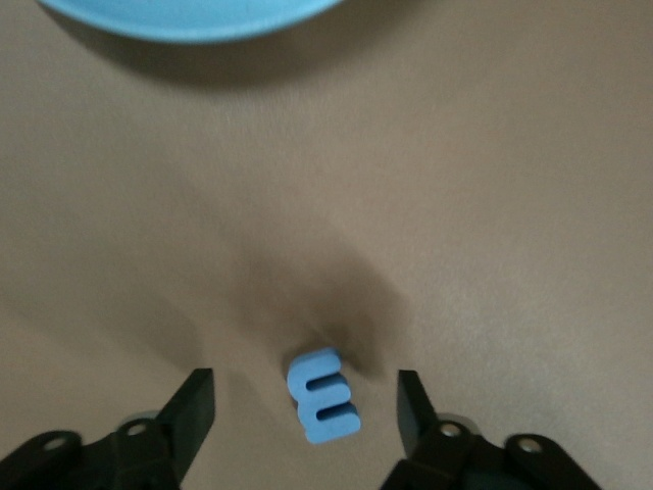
gripper aim correction toward the glossy medium blue round plate at 166,20 (m) ... 0.044 to the left, then 0.141 up
camera depth of the glossy medium blue round plate at 166,20 (m) ... 0.131
